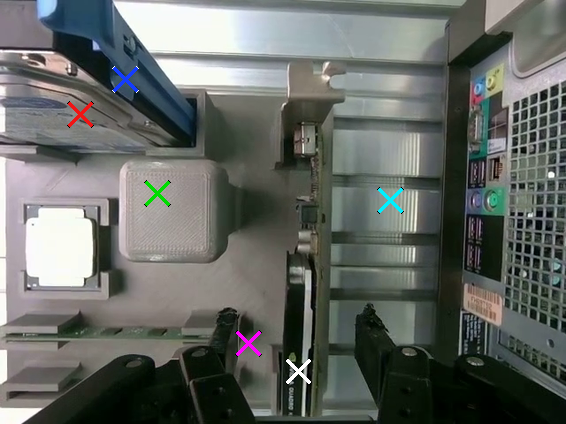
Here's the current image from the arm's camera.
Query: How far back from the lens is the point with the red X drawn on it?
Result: approx. 13.2 centimeters
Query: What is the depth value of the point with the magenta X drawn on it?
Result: approx. 23.7 centimeters
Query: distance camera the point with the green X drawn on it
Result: approx. 9.4 centimeters
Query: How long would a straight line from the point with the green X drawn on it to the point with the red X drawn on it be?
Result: approx. 6.6 centimeters
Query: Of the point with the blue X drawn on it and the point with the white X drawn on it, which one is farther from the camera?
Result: the point with the white X drawn on it
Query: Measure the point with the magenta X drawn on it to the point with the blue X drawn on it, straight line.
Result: approx. 18.4 centimeters
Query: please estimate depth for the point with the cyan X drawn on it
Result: approx. 24.3 centimeters
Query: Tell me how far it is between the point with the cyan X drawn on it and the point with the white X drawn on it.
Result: approx. 13.5 centimeters
